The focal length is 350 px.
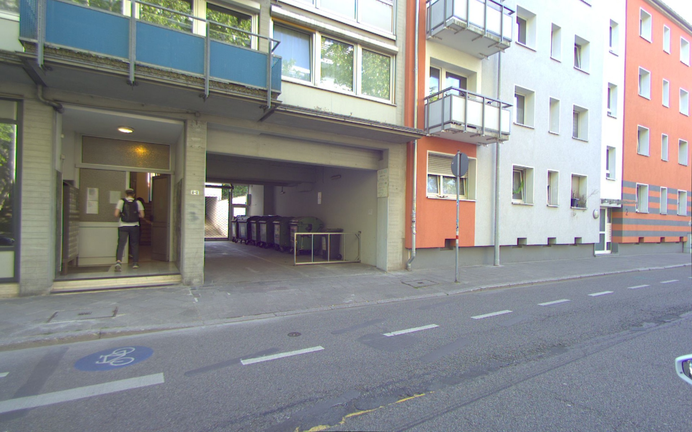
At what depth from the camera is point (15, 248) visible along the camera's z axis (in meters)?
6.16

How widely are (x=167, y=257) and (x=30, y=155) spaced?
393 centimetres

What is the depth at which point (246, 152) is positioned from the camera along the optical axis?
8.58 m

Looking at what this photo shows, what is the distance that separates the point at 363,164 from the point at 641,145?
16635 mm

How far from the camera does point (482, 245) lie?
40.1ft

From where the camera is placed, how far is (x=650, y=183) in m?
18.5

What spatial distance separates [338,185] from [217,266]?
17.1ft

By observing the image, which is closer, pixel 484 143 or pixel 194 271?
pixel 194 271

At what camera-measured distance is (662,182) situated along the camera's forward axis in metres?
19.2

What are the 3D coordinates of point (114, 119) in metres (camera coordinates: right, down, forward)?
(-4.90, -1.99, 7.41)

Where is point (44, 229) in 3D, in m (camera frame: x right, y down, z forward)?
(-5.38, 0.19, 6.28)

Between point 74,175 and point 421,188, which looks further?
point 421,188

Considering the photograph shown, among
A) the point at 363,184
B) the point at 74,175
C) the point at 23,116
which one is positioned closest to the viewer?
the point at 23,116

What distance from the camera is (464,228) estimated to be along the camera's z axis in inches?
451

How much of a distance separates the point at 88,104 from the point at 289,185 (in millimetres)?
10567

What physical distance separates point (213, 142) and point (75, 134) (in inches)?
134

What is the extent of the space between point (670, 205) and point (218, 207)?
99.1 feet

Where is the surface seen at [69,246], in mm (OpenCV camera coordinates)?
(-6536, 617, 8306)

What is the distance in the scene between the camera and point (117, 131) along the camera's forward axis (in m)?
8.63

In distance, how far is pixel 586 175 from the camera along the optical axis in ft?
49.8

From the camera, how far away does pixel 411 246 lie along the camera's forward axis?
1011 cm

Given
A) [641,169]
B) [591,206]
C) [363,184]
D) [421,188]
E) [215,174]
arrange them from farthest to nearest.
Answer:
1. [641,169]
2. [591,206]
3. [215,174]
4. [363,184]
5. [421,188]

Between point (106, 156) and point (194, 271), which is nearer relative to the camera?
point (194, 271)
